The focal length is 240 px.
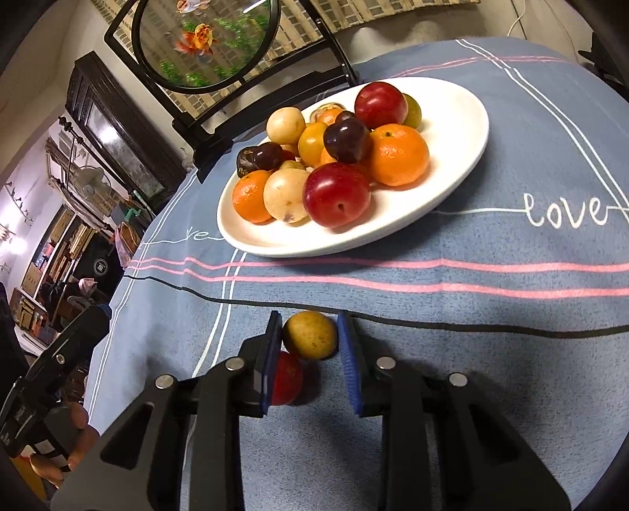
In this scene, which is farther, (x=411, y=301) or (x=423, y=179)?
(x=423, y=179)

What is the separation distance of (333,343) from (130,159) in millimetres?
1784

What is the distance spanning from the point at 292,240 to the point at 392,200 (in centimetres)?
7.5

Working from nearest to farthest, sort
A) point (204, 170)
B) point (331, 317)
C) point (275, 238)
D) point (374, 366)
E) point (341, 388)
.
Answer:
1. point (374, 366)
2. point (341, 388)
3. point (331, 317)
4. point (275, 238)
5. point (204, 170)

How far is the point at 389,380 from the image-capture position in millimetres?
70

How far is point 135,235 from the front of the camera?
1535 mm

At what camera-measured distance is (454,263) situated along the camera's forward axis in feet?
0.357

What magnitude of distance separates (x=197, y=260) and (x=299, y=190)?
14.8 centimetres

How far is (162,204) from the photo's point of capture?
153.5 centimetres

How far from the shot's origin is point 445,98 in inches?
6.11

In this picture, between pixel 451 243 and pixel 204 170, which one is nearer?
pixel 451 243

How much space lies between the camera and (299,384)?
109mm

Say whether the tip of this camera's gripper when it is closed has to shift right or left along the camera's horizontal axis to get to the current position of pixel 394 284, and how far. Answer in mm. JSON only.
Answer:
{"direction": "right", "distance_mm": 43}

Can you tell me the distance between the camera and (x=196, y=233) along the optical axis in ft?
0.886

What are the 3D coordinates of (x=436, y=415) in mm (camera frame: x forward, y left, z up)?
(62, -43, -55)

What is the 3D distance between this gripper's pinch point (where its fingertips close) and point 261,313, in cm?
4.7

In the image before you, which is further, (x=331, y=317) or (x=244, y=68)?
(x=244, y=68)

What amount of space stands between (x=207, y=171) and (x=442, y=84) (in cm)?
44.5

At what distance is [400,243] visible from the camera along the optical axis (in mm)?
134

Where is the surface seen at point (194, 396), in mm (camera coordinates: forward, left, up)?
(65, 40, -47)

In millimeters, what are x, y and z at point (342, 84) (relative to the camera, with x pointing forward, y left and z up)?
(334, -53, 294)

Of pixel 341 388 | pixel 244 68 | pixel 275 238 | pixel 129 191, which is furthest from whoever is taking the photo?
pixel 129 191

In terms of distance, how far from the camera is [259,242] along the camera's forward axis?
0.174 meters

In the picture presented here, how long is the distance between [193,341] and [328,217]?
0.151 meters

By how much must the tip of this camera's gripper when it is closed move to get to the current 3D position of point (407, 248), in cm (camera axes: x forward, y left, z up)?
(0.1, -5.4, 4.1)

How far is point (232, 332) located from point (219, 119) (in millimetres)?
1303

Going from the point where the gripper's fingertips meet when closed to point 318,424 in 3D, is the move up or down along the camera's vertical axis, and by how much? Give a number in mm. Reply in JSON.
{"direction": "down", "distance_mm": 48}
